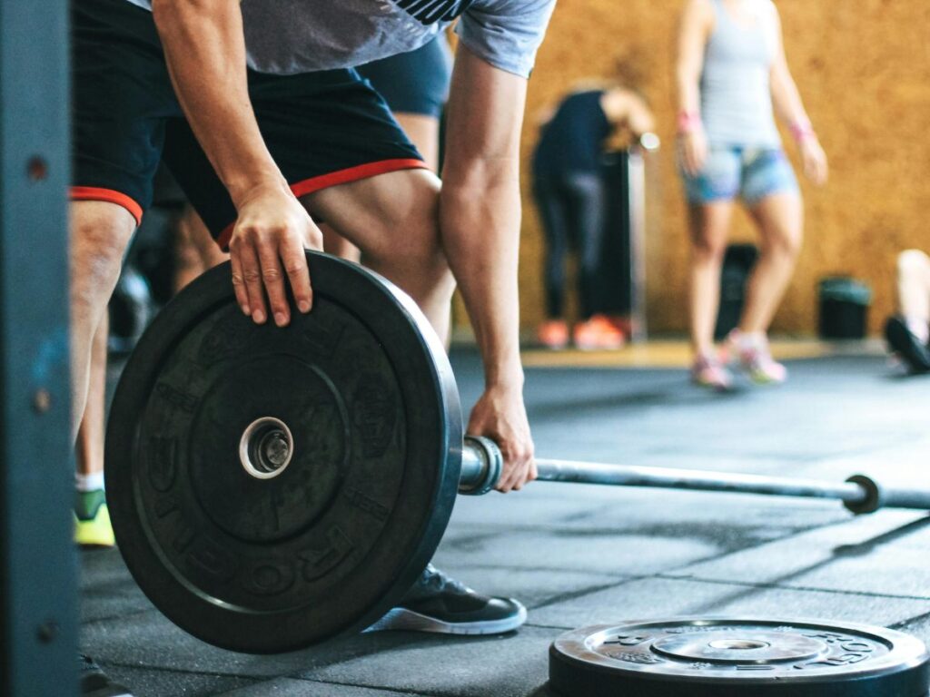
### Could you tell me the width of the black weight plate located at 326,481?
around 0.45m

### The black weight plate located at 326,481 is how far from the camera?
around 2.25m

